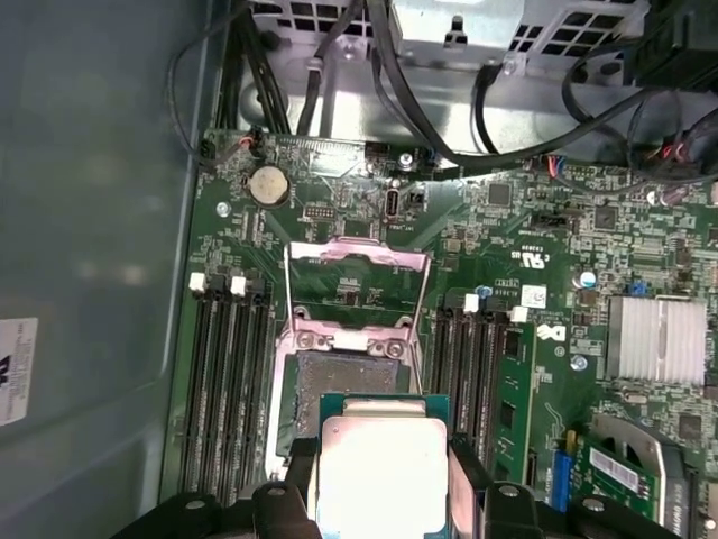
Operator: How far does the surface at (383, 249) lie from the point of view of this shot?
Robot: 23.3 cm.
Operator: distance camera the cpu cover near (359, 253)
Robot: It's roughly 23.9 cm from the lens.
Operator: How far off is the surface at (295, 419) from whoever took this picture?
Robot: Depth: 22.8 cm.
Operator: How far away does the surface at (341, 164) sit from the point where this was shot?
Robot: Roughly 24.0 cm from the viewpoint.
